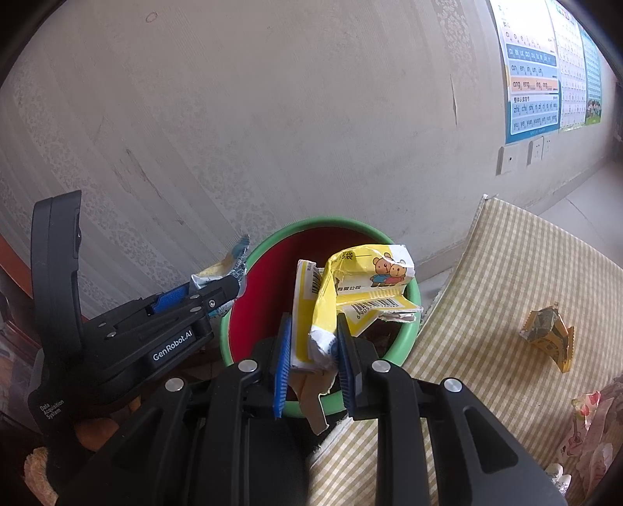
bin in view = 1
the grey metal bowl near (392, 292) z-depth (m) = no grey metal bowl visible
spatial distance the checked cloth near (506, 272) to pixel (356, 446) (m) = 0.242
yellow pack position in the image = (366, 288)
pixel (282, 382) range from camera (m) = 0.079
